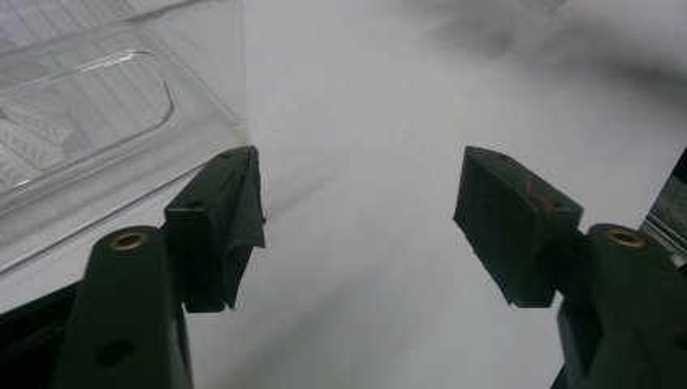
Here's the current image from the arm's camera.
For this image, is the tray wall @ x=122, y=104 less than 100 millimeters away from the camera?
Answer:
No.
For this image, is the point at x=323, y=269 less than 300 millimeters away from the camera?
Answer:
Yes.
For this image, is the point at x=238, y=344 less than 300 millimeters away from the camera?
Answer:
Yes.
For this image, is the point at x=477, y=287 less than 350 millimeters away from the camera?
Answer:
Yes.
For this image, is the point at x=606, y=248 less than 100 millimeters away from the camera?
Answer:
Yes.
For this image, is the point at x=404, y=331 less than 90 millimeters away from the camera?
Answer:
No.
